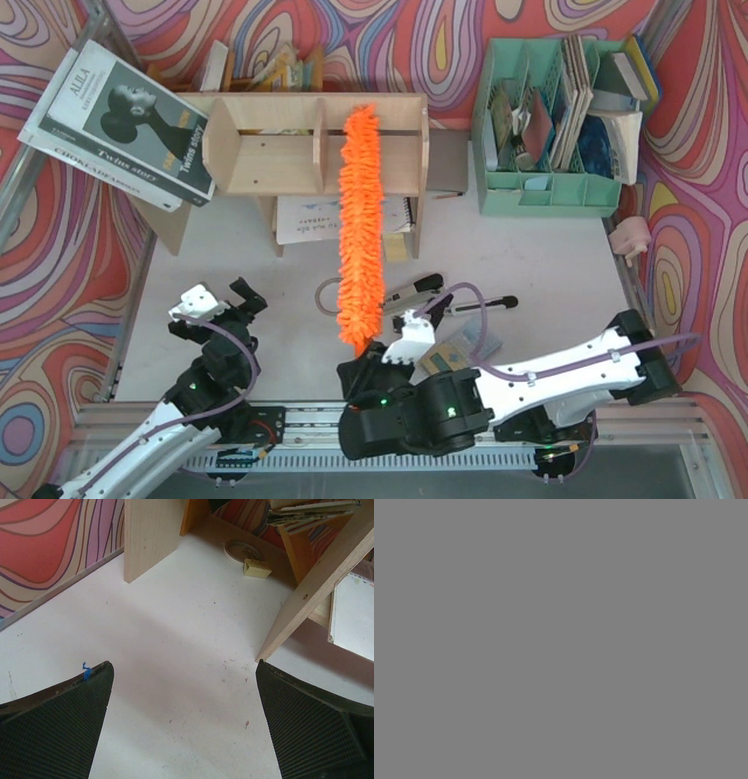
Check: the tape roll at (243, 551) lies to the left of the end effector? Format: JSON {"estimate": false}
How far forward, along the gripper's axis, is the tape roll at (243, 551) from the tips of the jaws, in metres? Format: JSON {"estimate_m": 0.400}
